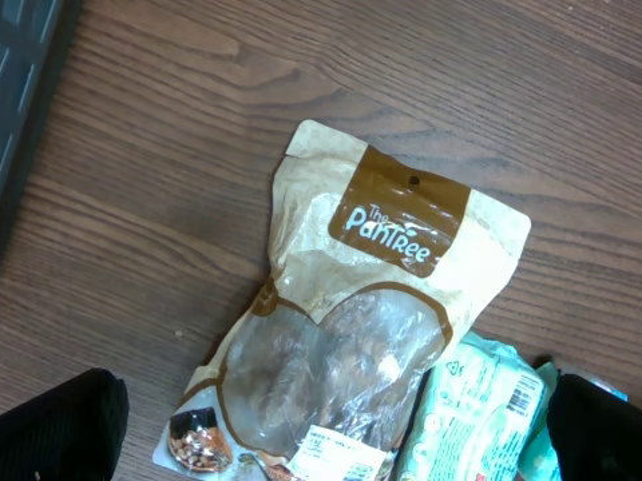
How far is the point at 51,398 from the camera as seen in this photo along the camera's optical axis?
78 millimetres

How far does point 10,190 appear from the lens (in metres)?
0.244

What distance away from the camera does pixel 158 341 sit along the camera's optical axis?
27.6 centimetres

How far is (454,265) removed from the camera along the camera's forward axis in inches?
10.10

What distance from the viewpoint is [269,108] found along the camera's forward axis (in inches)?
10.69

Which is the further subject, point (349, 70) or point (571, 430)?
point (349, 70)

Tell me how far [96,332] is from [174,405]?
67mm

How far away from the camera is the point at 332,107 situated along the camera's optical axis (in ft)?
0.898

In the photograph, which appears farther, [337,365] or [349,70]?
[349,70]

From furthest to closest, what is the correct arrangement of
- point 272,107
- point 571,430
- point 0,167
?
point 272,107 > point 0,167 > point 571,430

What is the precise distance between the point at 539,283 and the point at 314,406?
16.9 cm

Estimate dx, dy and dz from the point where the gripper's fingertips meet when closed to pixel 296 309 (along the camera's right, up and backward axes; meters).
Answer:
(-0.015, -0.004, -0.146)

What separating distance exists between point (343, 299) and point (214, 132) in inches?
5.11

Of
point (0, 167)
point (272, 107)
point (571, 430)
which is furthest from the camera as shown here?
point (272, 107)

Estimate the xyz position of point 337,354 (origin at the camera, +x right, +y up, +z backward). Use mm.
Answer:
(10, -65, -245)

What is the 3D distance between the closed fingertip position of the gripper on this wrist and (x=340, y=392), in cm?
16.1

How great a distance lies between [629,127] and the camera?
285 mm

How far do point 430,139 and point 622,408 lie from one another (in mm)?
225

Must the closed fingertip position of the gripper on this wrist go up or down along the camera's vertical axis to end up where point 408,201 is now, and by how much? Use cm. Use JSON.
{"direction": "up", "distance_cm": 5.7}

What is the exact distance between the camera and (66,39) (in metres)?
0.251

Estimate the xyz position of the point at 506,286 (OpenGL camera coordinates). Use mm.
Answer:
(124, -31, -286)

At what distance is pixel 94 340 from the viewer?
0.274 meters

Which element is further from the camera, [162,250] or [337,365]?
[162,250]

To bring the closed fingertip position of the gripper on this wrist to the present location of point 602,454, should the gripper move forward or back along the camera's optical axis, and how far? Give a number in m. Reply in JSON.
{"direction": "back", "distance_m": 0.018}

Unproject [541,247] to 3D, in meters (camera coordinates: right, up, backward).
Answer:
(0.147, -0.005, -0.286)

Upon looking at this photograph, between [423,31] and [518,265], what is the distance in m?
0.164

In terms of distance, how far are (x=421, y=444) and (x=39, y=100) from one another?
29.8cm
